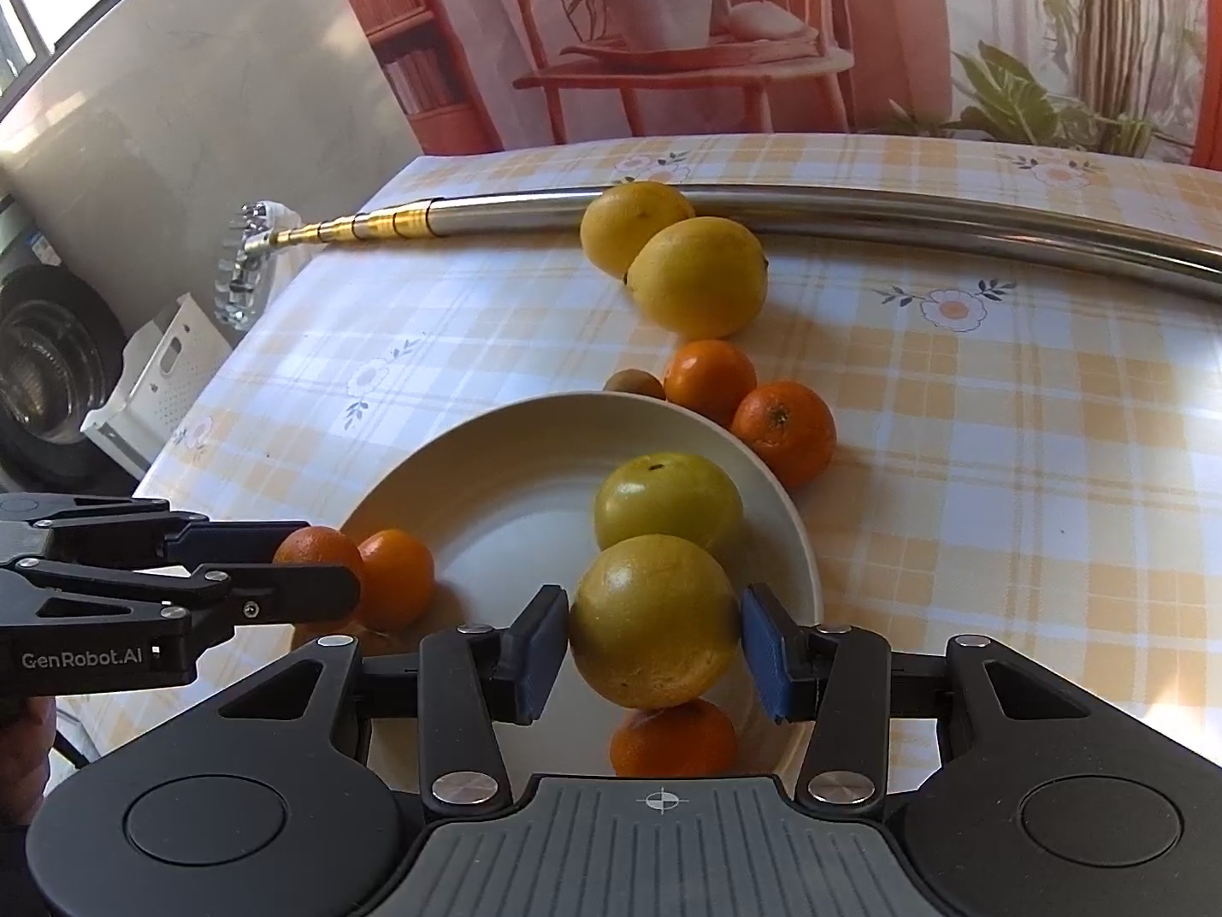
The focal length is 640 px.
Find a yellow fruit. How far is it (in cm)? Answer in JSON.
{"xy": [695, 279], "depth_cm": 26.1}
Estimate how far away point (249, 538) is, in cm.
19.5
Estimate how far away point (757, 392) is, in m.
0.229
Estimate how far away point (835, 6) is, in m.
0.547
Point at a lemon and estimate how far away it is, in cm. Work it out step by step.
Pixel: (652, 615)
Endpoints: (654, 535), (654, 708)
Size in the image = 708 − 535 = 173 px
Actual size ≈ 3.9 cm
Depth = focal length × actual size / size in the image = 640 × 3.9 / 173 = 14.4 cm
